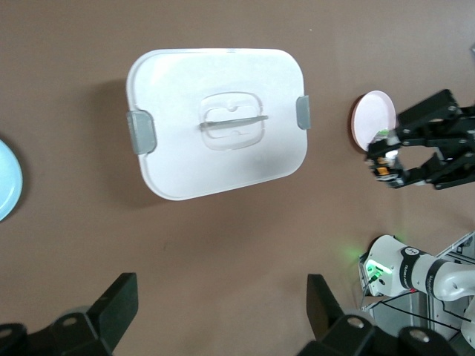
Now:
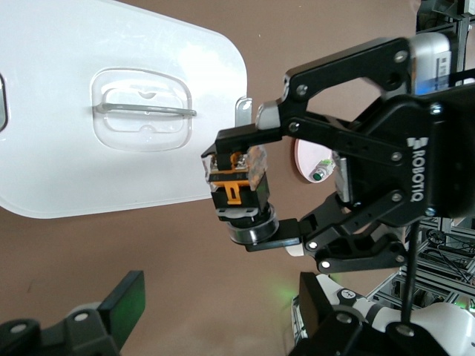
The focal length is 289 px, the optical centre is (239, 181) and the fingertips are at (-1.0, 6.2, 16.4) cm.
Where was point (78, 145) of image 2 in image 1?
[194, 151]
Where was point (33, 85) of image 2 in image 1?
[167, 118]
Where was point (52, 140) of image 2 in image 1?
[180, 150]
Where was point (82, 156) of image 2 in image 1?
[197, 158]
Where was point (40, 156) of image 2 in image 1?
[175, 161]
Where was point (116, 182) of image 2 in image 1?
[219, 173]
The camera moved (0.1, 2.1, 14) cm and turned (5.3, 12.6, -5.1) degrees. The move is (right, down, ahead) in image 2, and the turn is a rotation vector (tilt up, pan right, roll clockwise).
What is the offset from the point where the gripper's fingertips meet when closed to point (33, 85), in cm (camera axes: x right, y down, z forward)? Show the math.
Match in image 1: (167, 118)
Lens distortion: small
With the camera's turn undone = (167, 118) rotated by (-5.3, -12.6, 5.1) degrees = (102, 132)
Parallax in x = 102 − 33 = 69 px
Pixels from centre = 102 − 239 = -137 px
Depth = (focal length × move right − pixels from centre × move ahead) ÷ parallax = (289 × 0.1 − (-137) × 14) ÷ 69 = (28.9 − (-1918)) ÷ 69 = 1946.9 ÷ 69 = 28.2 cm
Right of the camera ≈ -20.4 cm
Down from the camera ≈ -9.5 cm
Offset = (right, down, depth) − fingertips = (-20.4, -9.5, 28.2) − (-1.0, 6.2, 16.4) = (-19.4, -15.7, 11.8) cm
If I closed now, would that point be between the fingertips? no
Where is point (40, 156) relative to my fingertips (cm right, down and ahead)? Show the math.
Match in image 1: (175, 161)
Lens distortion: small
With the camera's turn undone = (175, 161) rotated by (-5.3, -12.6, 5.1) degrees = (105, 178)
Parallax in x = 105 − 40 = 65 px
Pixels from centre = 105 − 239 = -134 px
Depth = (focal length × move right − pixels from centre × move ahead) ÷ parallax = (289 × 0.1 − (-134) × 14) ÷ 65 = (28.9 − (-1876)) ÷ 65 = 1904.9 ÷ 65 = 29.3 cm
Right of the camera ≈ -20.5 cm
Down from the camera ≈ -2.6 cm
Offset = (right, down, depth) − fingertips = (-20.5, -2.6, 29.3) − (-1.0, 6.2, 16.4) = (-19.5, -8.8, 12.9) cm
If I closed now, would that point be between the fingertips? no
